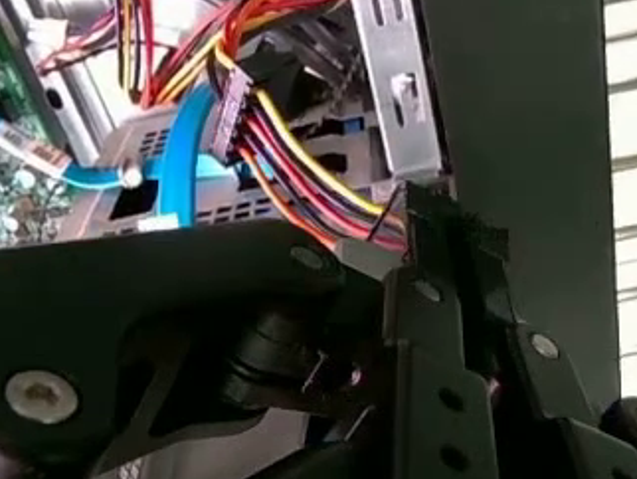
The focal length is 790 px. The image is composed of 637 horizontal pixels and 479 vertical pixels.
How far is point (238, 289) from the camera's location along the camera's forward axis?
0.103m

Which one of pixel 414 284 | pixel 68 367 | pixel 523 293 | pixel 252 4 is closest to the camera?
pixel 68 367

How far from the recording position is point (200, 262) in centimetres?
10.4

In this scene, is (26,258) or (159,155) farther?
(159,155)

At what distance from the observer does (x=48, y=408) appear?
73 mm

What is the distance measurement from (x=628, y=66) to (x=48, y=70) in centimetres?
24.5

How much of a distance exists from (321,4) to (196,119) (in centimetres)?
8.4

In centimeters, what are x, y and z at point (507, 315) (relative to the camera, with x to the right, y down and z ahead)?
(3.2, 1.3, 12.9)

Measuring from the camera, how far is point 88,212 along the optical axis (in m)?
0.282

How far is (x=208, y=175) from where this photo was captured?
0.271 m

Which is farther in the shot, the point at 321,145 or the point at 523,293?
the point at 321,145

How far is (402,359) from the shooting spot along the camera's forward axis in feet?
0.314

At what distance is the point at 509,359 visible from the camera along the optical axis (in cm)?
11.7

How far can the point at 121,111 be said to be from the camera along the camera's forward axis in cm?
34.3

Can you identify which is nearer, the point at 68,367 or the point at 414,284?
the point at 68,367

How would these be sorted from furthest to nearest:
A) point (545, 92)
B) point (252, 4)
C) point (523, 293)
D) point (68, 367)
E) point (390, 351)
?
point (252, 4) > point (523, 293) > point (545, 92) > point (390, 351) > point (68, 367)

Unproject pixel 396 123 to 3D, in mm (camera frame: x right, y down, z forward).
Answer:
(17, -25, 174)

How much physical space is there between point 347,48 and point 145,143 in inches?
3.76

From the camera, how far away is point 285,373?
0.380ft

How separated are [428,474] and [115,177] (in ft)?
0.767

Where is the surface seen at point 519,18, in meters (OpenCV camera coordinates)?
(0.040, -0.044, 0.155)

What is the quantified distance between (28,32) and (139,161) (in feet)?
0.265

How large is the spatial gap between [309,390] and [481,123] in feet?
0.257
